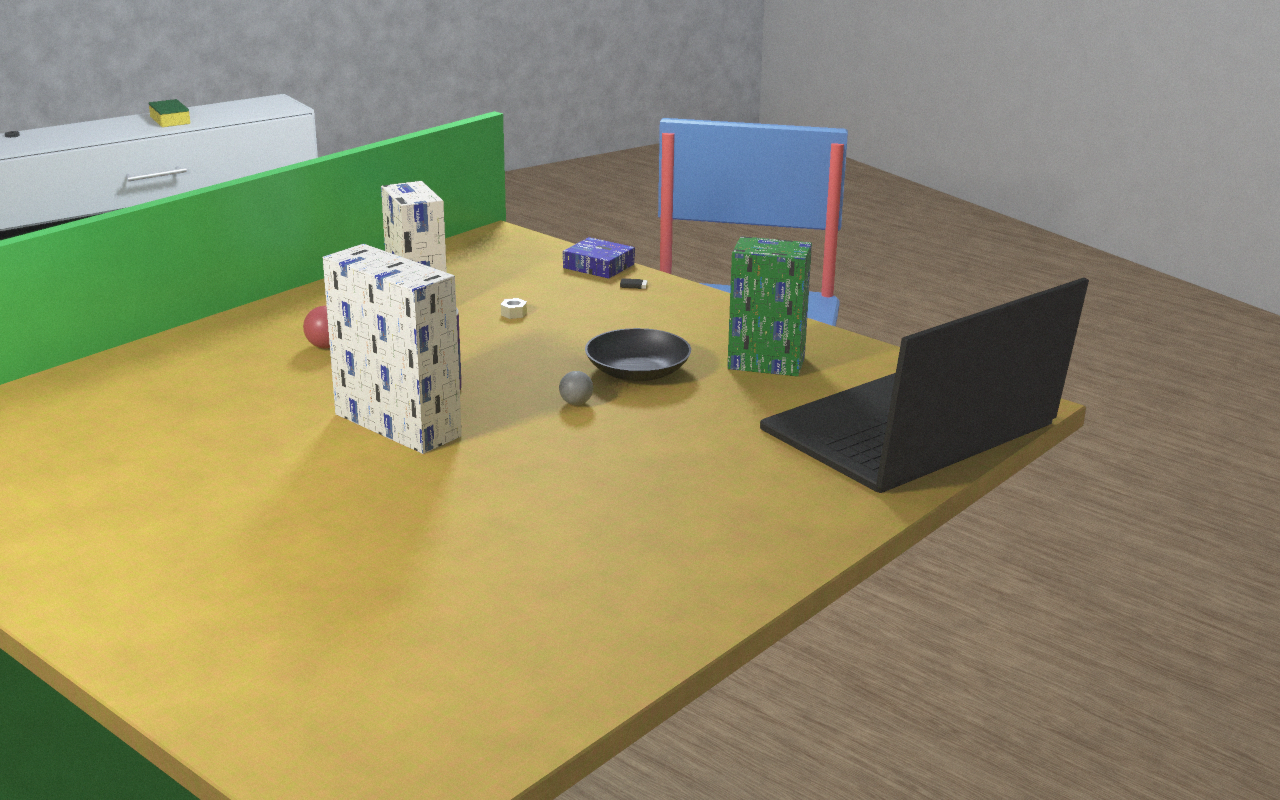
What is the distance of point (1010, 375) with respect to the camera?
1.777m

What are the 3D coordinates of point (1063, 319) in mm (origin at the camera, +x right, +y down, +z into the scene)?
(489, -93, 1794)

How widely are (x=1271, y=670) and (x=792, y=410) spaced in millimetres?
1661

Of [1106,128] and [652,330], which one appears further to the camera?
[1106,128]

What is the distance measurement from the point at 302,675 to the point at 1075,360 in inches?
133.92

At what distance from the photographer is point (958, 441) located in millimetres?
1771

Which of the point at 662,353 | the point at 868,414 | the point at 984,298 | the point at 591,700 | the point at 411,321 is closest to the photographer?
the point at 591,700

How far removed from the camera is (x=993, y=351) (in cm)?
173.3

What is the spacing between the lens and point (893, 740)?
9.327 ft

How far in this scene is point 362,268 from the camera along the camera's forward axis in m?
1.766

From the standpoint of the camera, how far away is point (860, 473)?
1.740 meters

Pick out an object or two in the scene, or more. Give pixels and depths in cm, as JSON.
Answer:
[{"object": "box", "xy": [394, 346], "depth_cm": 176.4}]

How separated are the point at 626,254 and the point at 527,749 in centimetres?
115.3

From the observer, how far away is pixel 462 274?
232.3cm

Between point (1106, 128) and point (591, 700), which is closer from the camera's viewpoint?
point (591, 700)

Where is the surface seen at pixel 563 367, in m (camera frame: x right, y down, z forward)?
(-0.100, -0.042, 2.021)

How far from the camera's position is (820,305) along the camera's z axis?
3535mm

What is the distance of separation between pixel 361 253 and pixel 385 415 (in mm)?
191
